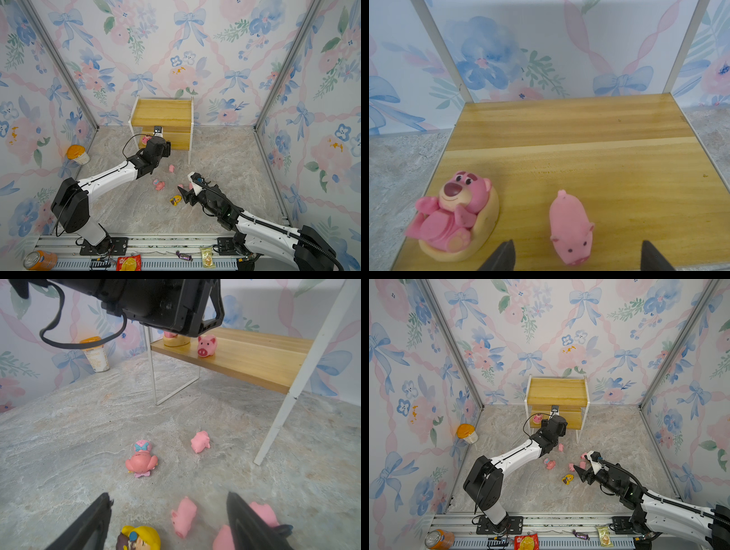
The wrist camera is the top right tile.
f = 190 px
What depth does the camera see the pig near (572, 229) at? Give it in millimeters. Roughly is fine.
136 millimetres

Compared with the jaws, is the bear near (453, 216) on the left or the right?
Left

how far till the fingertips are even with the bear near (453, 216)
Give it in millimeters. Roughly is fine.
36 millimetres

